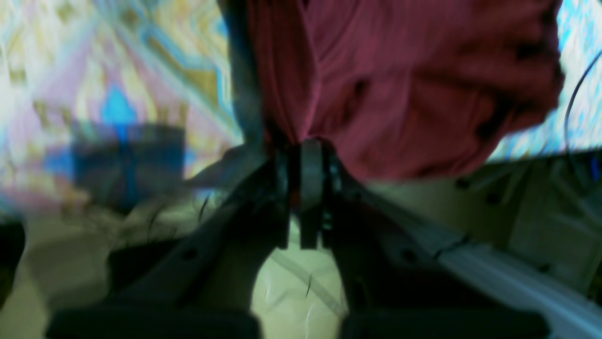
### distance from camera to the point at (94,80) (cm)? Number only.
10.8

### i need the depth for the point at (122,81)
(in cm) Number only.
11.2

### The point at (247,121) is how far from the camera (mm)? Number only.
138

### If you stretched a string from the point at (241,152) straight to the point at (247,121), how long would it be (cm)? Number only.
1.7

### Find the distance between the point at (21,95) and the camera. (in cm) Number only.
10.0

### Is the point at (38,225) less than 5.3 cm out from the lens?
No.

